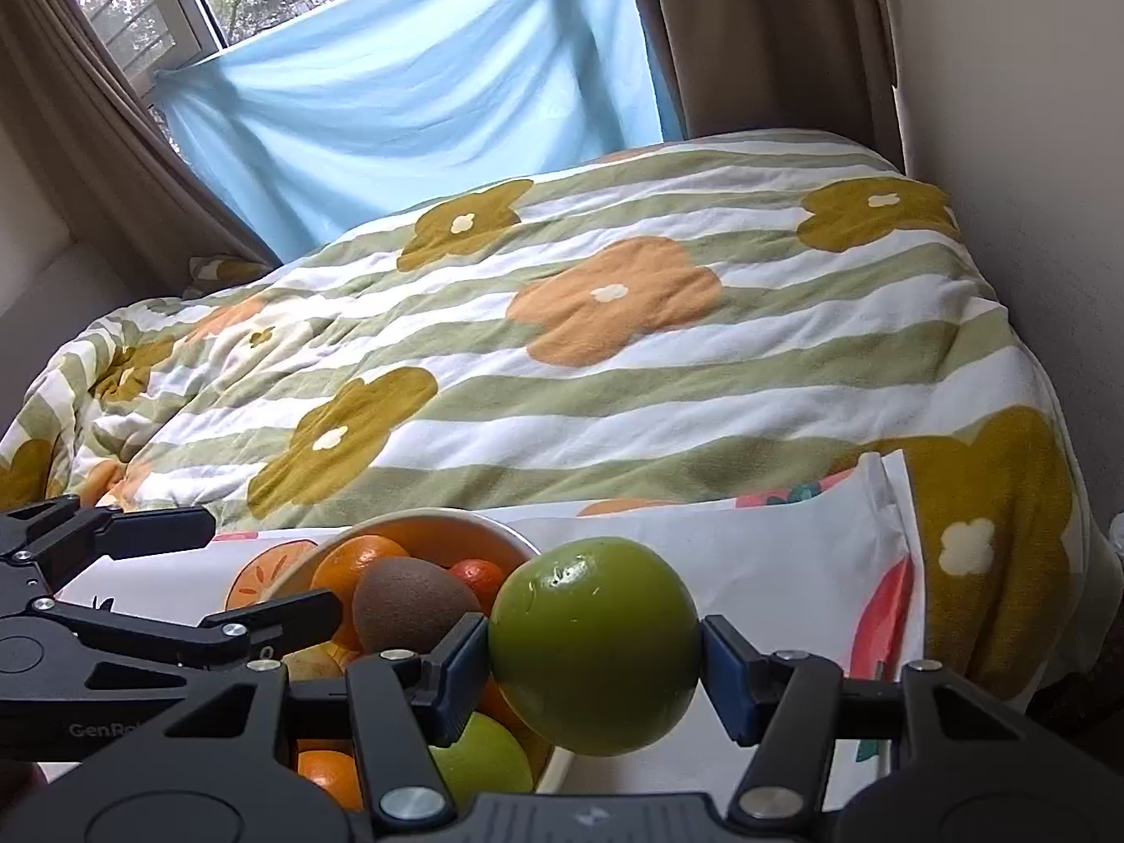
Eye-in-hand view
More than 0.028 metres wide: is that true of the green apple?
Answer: Yes
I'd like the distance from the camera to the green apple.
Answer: The green apple sits about 0.119 metres away.
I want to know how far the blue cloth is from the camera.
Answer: It's 1.240 metres away.
